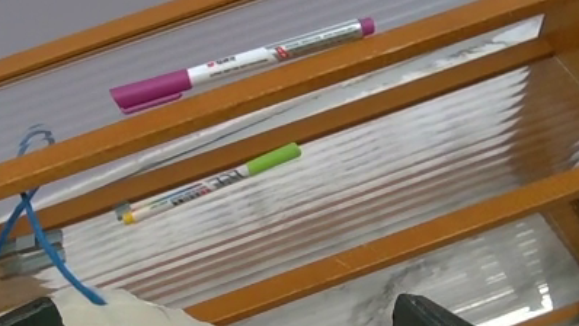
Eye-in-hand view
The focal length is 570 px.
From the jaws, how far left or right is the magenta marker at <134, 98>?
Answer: left by 5.4 cm
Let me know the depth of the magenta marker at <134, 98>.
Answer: about 29.8 cm
